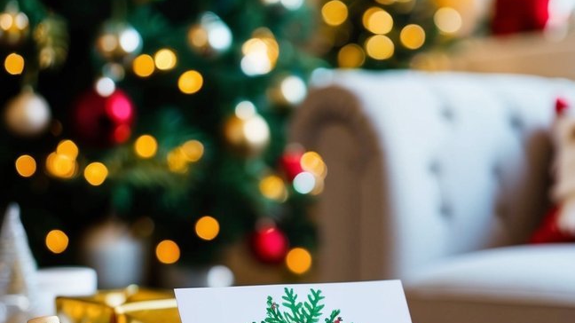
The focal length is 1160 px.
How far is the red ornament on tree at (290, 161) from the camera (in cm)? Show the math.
Edge pixels: (291, 145), (291, 182)
Real size ≈ 10.7 cm
Apparent size = 182 - 145 = 37 px
Depth = focal length · real size / apparent size = 1160 · 10.7 / 37 = 335.5 cm
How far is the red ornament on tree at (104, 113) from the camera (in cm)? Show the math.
Edge pixels: (73, 117), (134, 117)
Real size ≈ 14.7 cm
Apparent size = 134 - 73 = 61 px
Depth = focal length · real size / apparent size = 1160 · 14.7 / 61 = 279.5 cm
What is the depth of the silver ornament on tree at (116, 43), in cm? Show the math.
Edge pixels: (95, 42), (142, 41)
Real size ≈ 11.5 cm
Apparent size = √((142 - 95)² + (42 - 41)²) = 47 px
Depth = focal length · real size / apparent size = 1160 · 11.5 / 47 = 283.8 cm
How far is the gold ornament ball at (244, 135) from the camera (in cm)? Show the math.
Edge pixels: (224, 133), (270, 133)
Real size ≈ 12.3 cm
Apparent size = 270 - 224 = 46 px
Depth = focal length · real size / apparent size = 1160 · 12.3 / 46 = 310.2 cm
